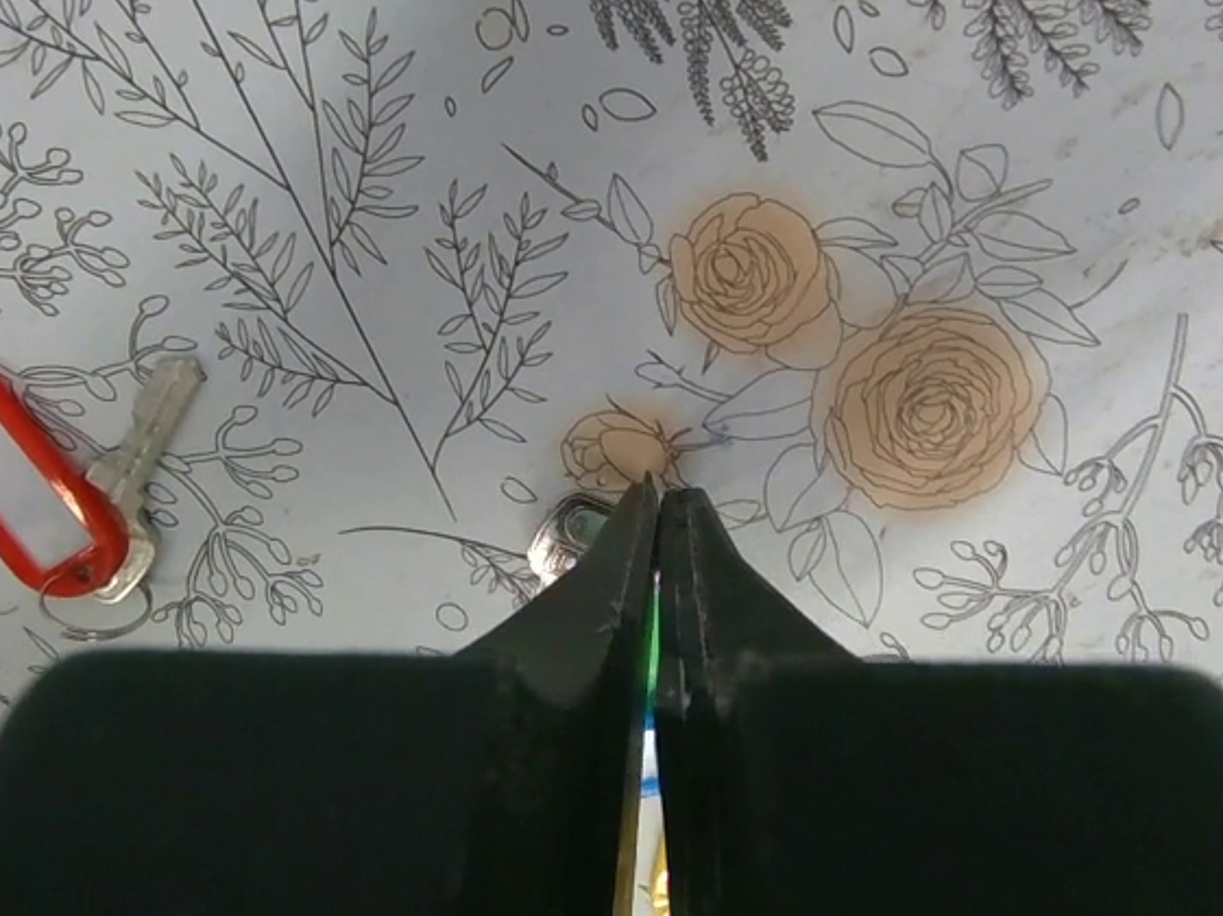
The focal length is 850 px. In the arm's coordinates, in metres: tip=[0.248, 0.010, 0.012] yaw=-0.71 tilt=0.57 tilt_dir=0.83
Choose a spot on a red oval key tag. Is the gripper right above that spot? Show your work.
Red oval key tag: pixel (44, 517)
Going straight down, the gripper lands at: (654, 492)
Gap right in the picture ~ -0.113 m
Gap up in the picture ~ -0.005 m
Picture right, in the arm's axes = (cos(yaw), sin(yaw)) = (cos(-0.71), sin(-0.71)) = (0.758, -0.652)
Picture up, in the arm's axes = (-sin(yaw), cos(yaw)) = (0.652, 0.758)
Move = gap right * picture right + gap up * picture up = -0.113 * (0.758, -0.652) + (-0.005) * (0.652, 0.758) = (-0.089, 0.070) m
New position = tip + move = (0.248, 0.010) + (-0.089, 0.070) = (0.159, 0.080) m
Distance to move = sqrt((-0.089)**2 + 0.070**2) = 0.113 m
Lined up (within 0.02 m)? 0.113 >= 0.02, so no
